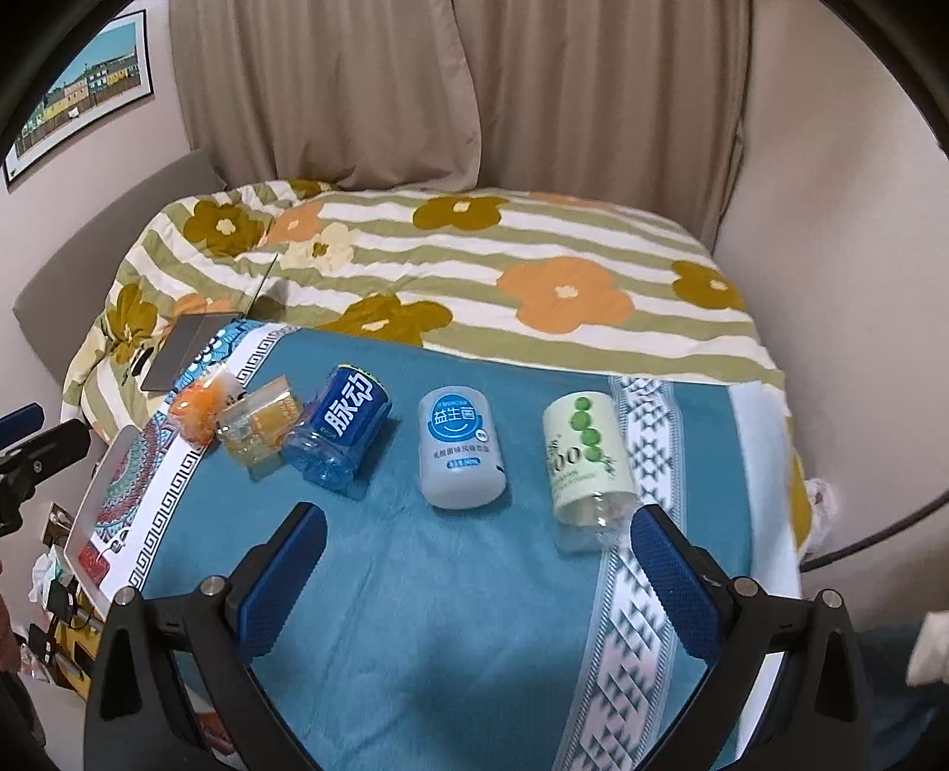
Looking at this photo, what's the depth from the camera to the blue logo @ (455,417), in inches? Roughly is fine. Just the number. 10
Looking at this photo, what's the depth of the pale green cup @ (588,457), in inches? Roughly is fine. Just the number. 9
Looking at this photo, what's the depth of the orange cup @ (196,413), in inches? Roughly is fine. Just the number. 11
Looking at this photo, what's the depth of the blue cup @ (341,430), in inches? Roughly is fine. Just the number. 10
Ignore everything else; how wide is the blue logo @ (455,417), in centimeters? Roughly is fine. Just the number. 4
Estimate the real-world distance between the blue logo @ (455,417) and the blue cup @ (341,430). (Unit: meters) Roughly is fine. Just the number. 0.09
